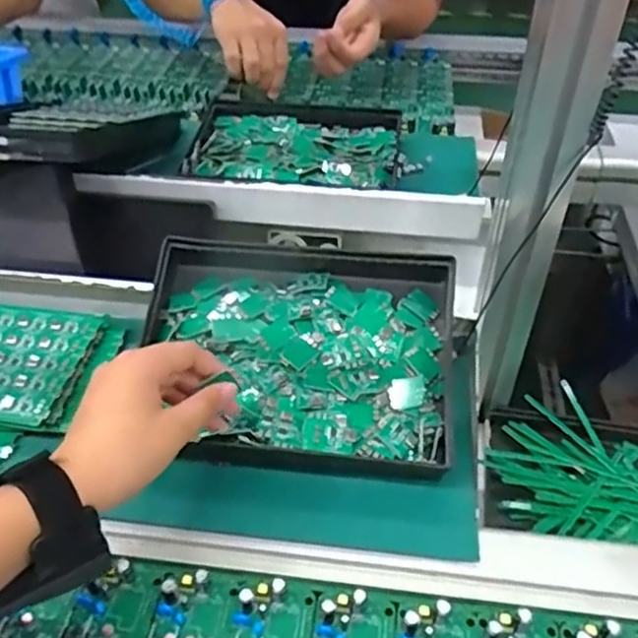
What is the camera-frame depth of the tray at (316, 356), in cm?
49.2
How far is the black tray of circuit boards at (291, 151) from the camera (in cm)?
74.7
